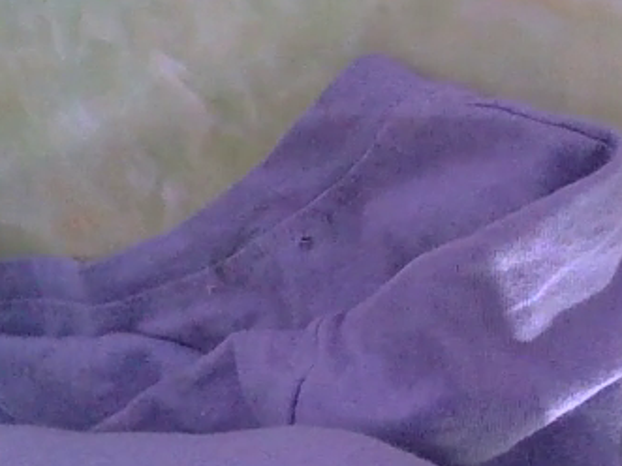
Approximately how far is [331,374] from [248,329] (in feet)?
0.127

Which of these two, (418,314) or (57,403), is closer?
(418,314)

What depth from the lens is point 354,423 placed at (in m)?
0.160

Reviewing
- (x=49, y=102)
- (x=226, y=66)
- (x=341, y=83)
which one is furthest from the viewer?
(x=49, y=102)

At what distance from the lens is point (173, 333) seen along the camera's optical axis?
0.733ft

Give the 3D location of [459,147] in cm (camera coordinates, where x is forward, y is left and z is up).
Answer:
(15.4, -3.1, 1.8)

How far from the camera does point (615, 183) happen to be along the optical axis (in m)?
0.131

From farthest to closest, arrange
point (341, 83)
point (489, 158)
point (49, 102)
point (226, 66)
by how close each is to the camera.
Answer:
point (49, 102), point (226, 66), point (341, 83), point (489, 158)

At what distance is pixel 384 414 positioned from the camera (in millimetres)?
154

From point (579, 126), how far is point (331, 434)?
0.255ft

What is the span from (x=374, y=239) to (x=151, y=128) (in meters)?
0.080

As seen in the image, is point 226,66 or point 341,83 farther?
point 226,66

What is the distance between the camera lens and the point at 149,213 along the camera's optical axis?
0.227 metres

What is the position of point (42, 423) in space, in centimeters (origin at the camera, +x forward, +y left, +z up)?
(26.4, 9.2, -6.6)

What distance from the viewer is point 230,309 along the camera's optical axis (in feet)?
0.679

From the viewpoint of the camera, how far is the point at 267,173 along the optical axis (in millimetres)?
191

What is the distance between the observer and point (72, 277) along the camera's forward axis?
0.251 m

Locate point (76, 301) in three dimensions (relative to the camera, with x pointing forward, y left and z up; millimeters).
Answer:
(250, 75, -23)

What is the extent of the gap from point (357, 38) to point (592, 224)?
6.8cm

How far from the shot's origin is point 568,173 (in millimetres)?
140

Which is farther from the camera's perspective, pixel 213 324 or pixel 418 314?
pixel 213 324

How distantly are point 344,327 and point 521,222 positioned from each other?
54mm

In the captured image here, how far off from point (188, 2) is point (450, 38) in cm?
7.4
